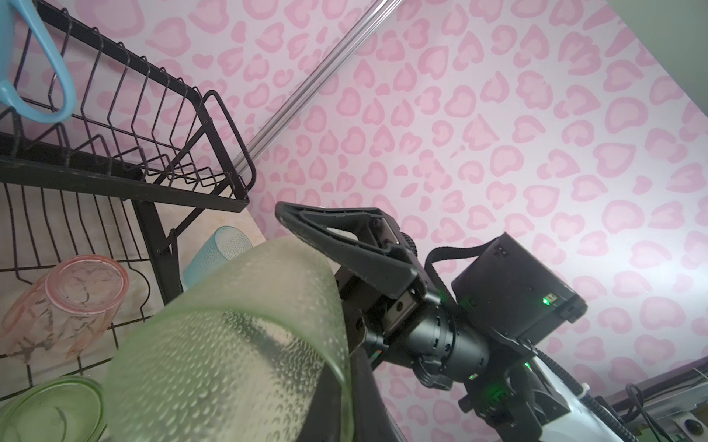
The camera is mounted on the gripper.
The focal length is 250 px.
The camera's distance to the spot at pixel (589, 239) is greater than its distance to the spot at pixel (508, 404) by 37.0 centimeters.
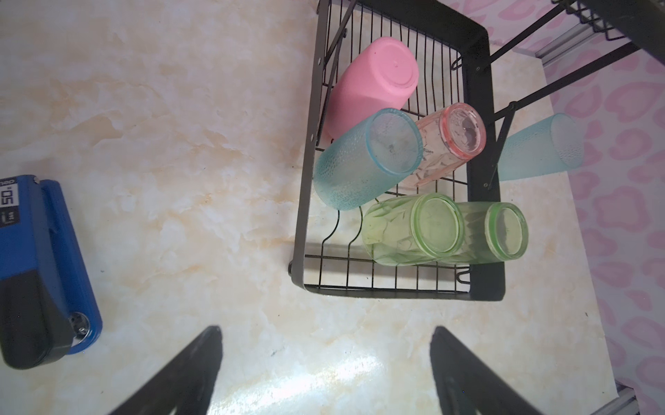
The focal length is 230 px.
The camera's distance to the spot at pixel (576, 171) is greater than its distance to the spot at pixel (160, 230) by 30.7 centimeters.
